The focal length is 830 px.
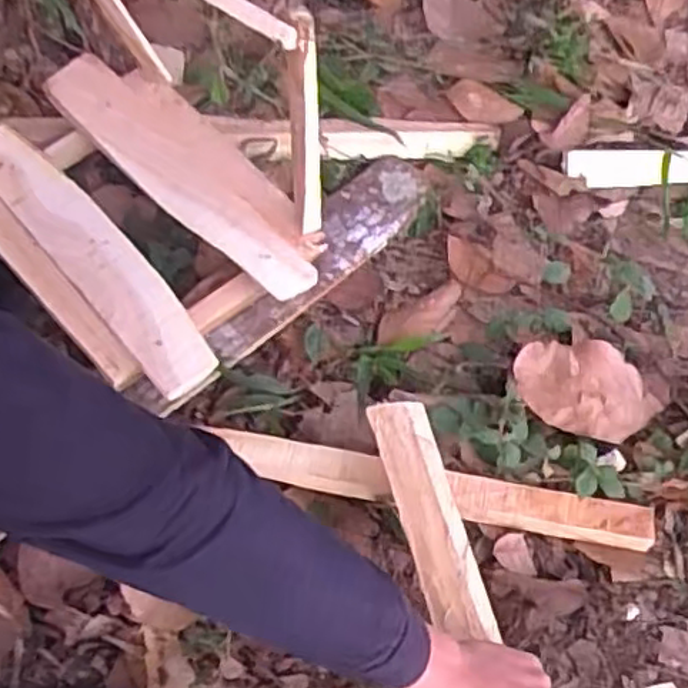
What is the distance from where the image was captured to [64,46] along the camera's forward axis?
3.217 ft

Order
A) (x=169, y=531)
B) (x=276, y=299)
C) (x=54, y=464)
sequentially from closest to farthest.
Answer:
1. (x=54, y=464)
2. (x=169, y=531)
3. (x=276, y=299)

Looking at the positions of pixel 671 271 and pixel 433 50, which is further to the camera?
pixel 433 50

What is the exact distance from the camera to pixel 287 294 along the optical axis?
82.0 centimetres

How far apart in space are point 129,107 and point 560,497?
0.584 meters

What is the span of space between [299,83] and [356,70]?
1.272 feet

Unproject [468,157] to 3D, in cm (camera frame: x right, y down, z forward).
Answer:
(14.6, -21.7, 97.3)

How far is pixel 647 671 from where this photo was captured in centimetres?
67.4

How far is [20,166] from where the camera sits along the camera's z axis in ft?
2.819

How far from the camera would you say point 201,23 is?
1.035 m

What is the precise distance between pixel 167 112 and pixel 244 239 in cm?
17.6

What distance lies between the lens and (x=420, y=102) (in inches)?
40.01

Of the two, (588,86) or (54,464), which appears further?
(588,86)

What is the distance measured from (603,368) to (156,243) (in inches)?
18.61

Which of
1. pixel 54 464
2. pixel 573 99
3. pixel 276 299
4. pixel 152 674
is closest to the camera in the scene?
pixel 54 464

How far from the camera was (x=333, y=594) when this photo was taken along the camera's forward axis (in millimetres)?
491

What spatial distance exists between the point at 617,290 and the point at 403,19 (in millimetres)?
472

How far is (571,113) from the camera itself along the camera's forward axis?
0.988 meters

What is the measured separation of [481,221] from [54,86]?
0.473 m

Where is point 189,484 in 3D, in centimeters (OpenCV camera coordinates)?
(-7.9, 7.2, 42.6)

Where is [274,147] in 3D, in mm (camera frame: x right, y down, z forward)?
(-76, -217, 937)

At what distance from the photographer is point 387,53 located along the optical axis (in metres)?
1.052

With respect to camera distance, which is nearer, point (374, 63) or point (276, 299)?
point (276, 299)
